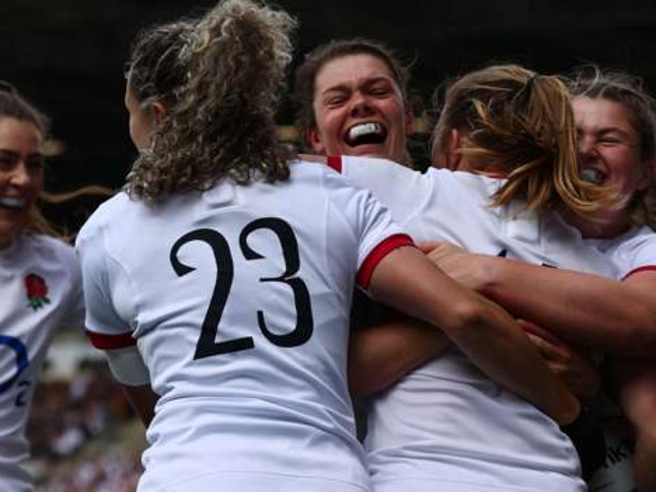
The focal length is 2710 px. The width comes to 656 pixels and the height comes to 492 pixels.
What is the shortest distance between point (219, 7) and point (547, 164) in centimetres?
79

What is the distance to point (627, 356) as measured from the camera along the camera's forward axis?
19.1 ft

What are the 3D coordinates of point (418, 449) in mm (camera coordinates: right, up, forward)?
(179, -402, 5347)

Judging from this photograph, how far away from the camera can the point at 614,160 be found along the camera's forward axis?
21.5ft

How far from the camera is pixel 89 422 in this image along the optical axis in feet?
136

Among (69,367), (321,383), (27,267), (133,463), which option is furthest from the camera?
(69,367)

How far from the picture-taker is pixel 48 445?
134 feet

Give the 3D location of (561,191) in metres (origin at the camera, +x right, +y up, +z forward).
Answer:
(0.49, 0.12, 5.74)

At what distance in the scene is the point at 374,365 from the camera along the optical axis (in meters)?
5.53

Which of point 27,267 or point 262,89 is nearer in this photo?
point 262,89

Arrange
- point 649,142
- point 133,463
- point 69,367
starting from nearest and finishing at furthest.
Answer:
1. point 649,142
2. point 133,463
3. point 69,367

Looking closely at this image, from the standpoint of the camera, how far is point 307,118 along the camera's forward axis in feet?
26.0

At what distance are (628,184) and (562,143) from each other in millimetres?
827

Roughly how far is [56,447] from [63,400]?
3.48m

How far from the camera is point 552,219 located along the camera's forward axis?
5.88 metres

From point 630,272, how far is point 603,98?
0.75 meters

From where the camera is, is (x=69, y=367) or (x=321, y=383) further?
(x=69, y=367)

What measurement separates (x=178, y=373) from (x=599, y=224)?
1.65 metres

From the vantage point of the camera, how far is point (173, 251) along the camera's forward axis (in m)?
5.28

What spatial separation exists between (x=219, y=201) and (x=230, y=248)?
0.13 m

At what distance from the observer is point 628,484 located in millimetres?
6046

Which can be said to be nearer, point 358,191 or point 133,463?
point 358,191

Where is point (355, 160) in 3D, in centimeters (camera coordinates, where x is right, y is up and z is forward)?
(6, 19, 586)
